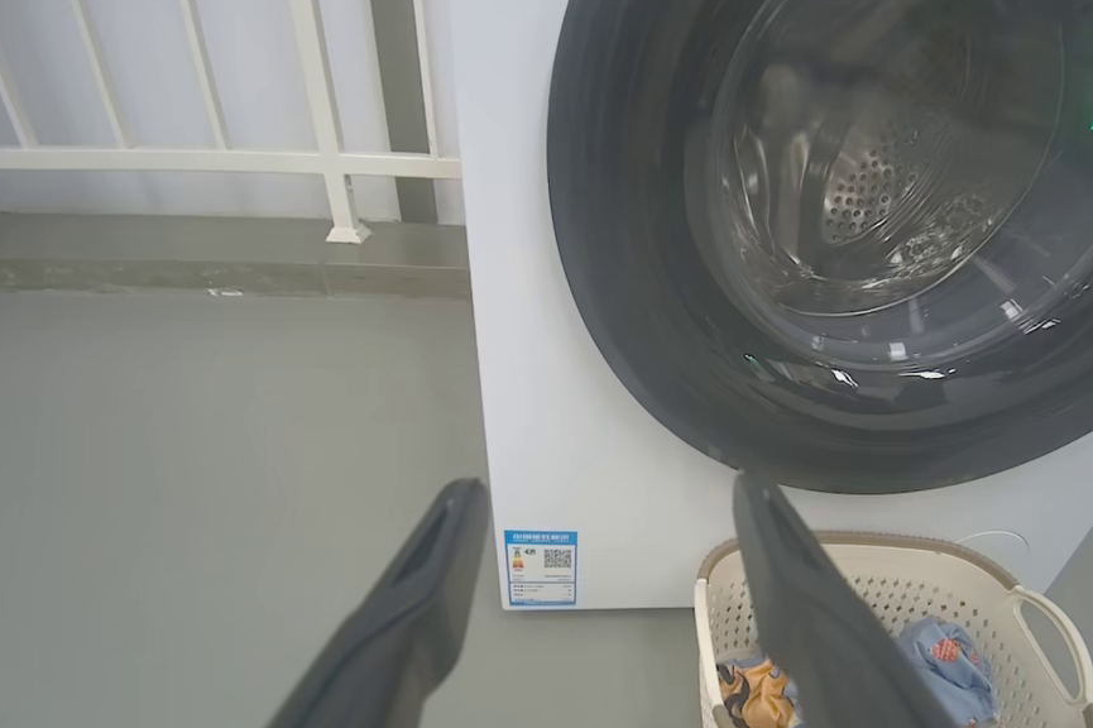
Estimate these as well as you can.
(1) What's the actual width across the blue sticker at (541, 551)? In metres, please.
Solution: 0.062 m.
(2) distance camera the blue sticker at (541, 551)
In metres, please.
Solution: 0.555 m.
